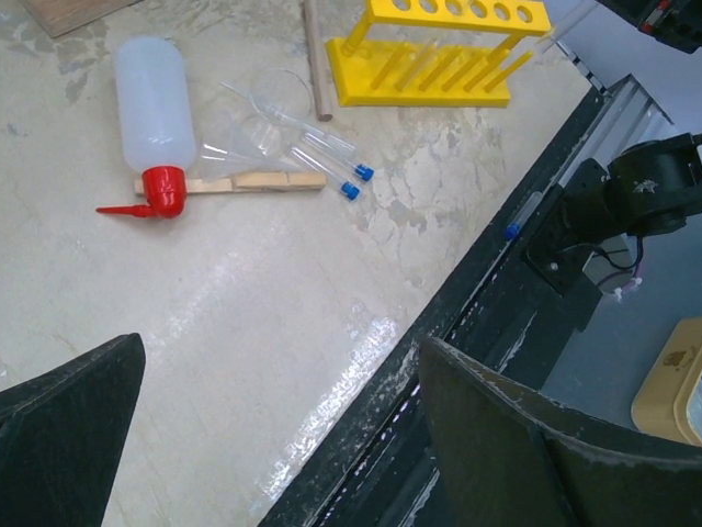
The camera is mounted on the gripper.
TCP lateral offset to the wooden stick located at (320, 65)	right 0.026 m
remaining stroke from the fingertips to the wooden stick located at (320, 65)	0.411 m
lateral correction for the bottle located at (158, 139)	left
